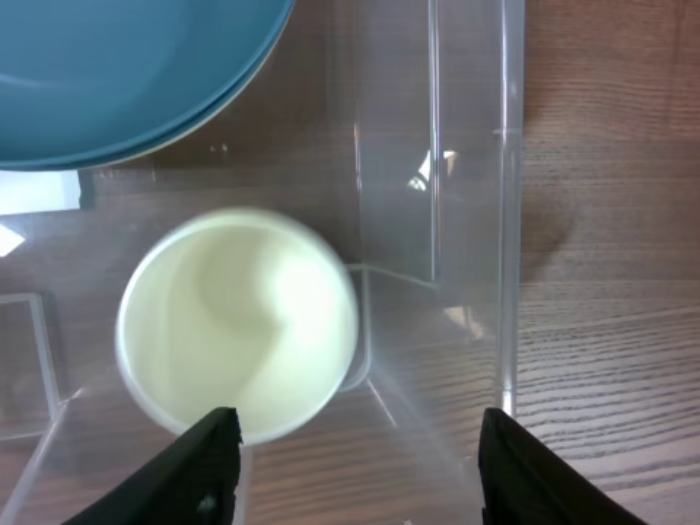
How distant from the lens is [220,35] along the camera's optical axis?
0.194 m

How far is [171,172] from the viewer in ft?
0.802

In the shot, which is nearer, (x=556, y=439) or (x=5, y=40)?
(x=5, y=40)

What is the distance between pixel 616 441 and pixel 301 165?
0.294 metres

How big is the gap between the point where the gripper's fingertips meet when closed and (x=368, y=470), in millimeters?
223

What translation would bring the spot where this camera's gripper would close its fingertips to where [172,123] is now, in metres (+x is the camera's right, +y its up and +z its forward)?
(-0.064, 0.083, 0.074)

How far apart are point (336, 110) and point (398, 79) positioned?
3.9 centimetres

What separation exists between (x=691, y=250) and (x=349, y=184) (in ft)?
0.810

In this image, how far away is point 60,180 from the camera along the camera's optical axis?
0.234 m

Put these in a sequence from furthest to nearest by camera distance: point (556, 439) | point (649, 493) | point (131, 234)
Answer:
point (649, 493), point (556, 439), point (131, 234)

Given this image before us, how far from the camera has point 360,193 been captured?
10.50 inches

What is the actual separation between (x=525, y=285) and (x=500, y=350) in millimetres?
45

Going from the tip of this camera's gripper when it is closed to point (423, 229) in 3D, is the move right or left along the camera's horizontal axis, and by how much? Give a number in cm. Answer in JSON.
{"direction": "right", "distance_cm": 4.2}

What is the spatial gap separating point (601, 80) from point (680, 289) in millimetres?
156

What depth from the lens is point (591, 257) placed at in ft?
0.998

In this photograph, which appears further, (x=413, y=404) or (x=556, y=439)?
(x=556, y=439)

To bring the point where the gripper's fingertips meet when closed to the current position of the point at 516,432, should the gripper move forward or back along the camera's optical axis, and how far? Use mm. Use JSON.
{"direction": "back", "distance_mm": 17}

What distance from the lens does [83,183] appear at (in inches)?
9.31

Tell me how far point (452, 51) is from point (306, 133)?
0.312ft

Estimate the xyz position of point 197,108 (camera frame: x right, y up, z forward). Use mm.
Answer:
(-54, 55, 170)

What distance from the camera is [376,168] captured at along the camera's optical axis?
26.6 centimetres

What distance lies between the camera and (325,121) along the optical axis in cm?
25.6

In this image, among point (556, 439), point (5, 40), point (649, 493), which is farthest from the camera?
point (649, 493)

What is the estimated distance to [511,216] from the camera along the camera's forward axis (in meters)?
0.288

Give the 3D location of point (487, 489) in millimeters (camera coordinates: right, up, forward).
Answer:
(26, -43, 88)

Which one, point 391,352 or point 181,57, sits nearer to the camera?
point 181,57

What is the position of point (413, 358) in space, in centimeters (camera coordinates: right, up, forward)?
(3.9, -5.9, 29.0)
